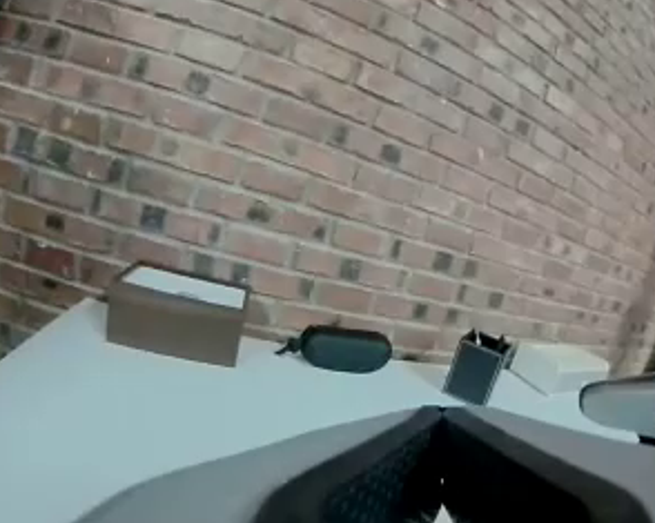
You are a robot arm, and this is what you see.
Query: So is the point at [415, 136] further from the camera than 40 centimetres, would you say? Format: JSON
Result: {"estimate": true}
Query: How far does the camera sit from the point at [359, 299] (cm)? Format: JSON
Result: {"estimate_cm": 67.5}
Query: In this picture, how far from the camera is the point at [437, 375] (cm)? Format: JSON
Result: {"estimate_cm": 66.4}
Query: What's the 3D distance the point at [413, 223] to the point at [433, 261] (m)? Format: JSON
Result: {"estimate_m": 0.096}
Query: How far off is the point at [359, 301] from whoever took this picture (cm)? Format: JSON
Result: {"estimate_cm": 67.5}
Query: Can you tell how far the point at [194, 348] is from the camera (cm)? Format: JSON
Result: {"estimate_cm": 51.3}
